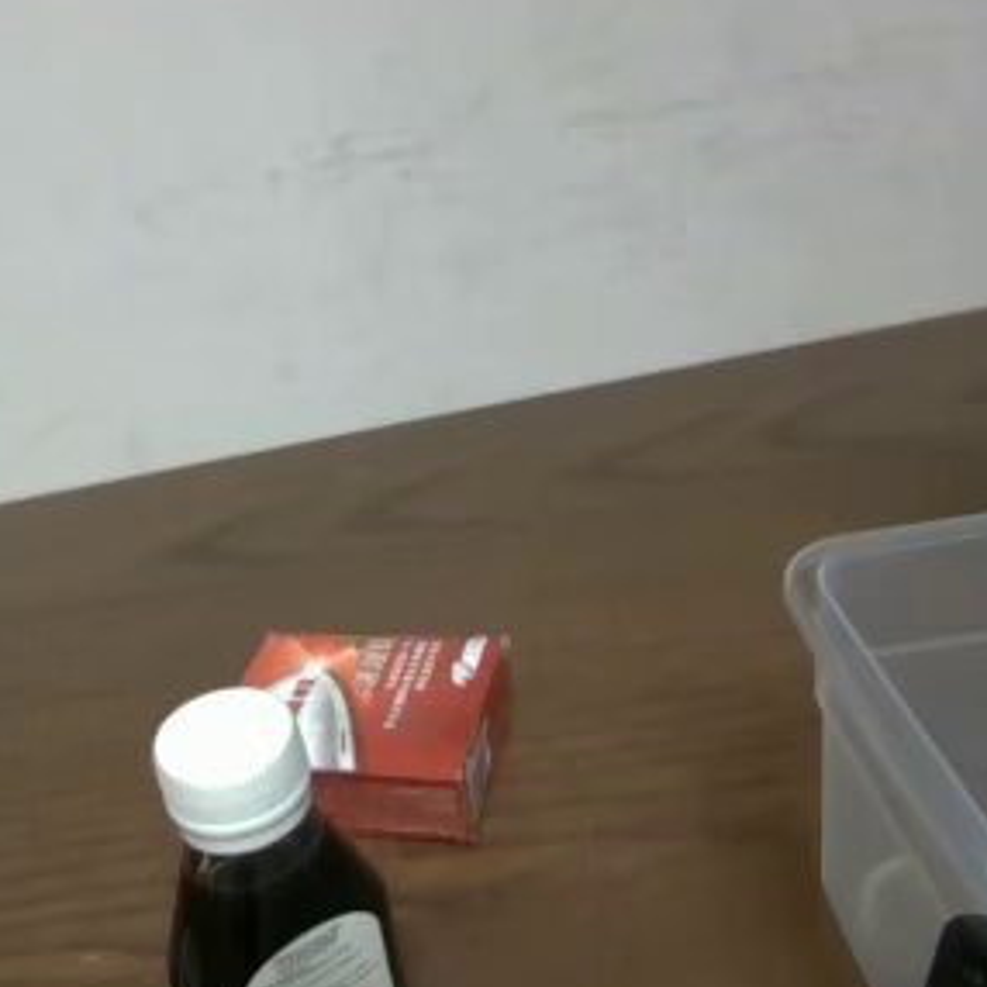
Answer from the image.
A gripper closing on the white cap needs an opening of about 2.9 centimetres.
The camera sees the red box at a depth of 35.0 centimetres.
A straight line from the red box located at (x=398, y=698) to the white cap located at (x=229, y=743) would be 13.4 centimetres long.
